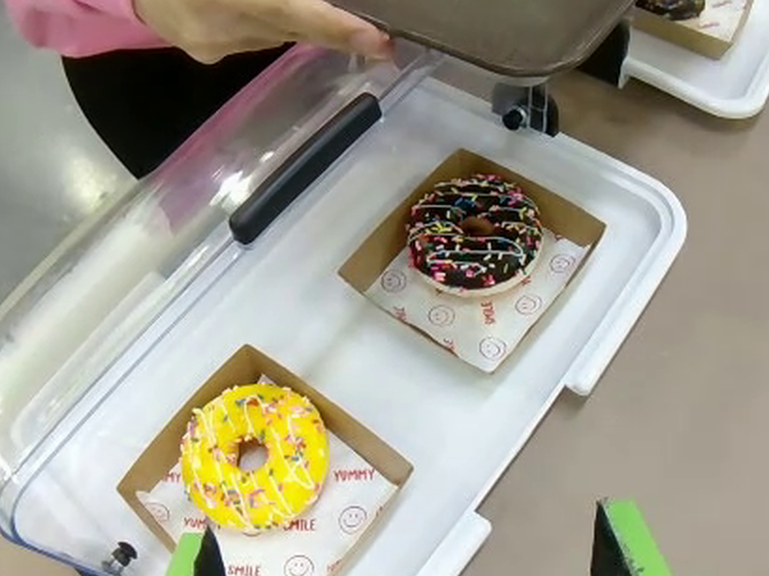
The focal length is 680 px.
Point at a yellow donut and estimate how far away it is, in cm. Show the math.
Location: (273, 416)
Edge pixels: (253, 384), (253, 531)
Size in pixels = 531 − 384 = 147 px
Real size ≈ 9.2 cm
Distance = focal length × real size / size in pixels = 680 × 9.2 / 147 = 42.6 cm
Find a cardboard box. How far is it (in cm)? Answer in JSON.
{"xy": [709, 34], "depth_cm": 54.3}
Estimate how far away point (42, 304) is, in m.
0.286
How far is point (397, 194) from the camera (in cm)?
51.7
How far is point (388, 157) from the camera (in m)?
0.537
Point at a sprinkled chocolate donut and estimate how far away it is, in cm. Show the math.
Location: (474, 236)
Edge pixels: (408, 234), (542, 234)
Size in pixels = 542 − 408 = 134 px
Real size ≈ 9.1 cm
Distance = focal length × real size / size in pixels = 680 × 9.1 / 134 = 46.2 cm
